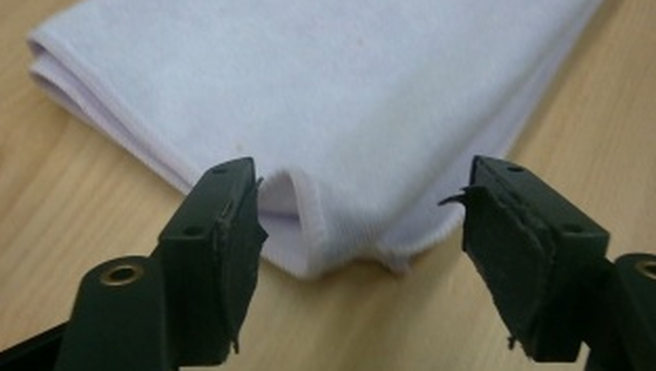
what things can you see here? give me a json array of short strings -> ["folded pale cloth", "light wooden surface", "two dark gripper fingers"]
In terms of distance to the camera, which is greater: the towel at (338, 63) or the spot at (585, 254)? -> towel at (338, 63)
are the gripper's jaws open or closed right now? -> the jaws are open, with a gap between them.
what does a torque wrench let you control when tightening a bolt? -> how much torque is applied
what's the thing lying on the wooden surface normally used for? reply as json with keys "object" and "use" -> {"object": "cloth", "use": "wiping or drying things"}
